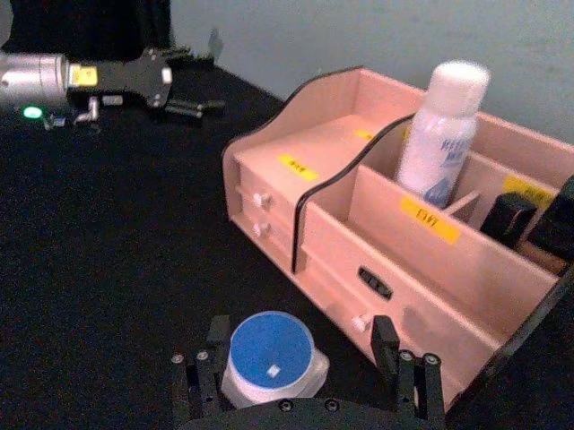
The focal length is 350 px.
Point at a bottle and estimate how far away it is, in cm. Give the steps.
Location: (443, 129)
Edges: (417, 193), (469, 63)
Apparent size = √((469 - 417)² + (193 - 63)²) = 140 px
Actual size ≈ 9.6 cm
Depth = focal length × actual size / apparent size = 350 × 9.6 / 140 = 24.0 cm
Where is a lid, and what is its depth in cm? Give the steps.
Location: (459, 82)
Edges: (430, 79), (482, 96)
Apparent size = √((482 - 430)² + (96 - 79)²) = 55 px
Actual size ≈ 3.5 cm
Depth = focal length × actual size / apparent size = 350 × 3.5 / 55 = 22.3 cm
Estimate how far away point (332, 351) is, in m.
0.282
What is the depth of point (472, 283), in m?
0.250
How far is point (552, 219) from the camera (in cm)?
21.0
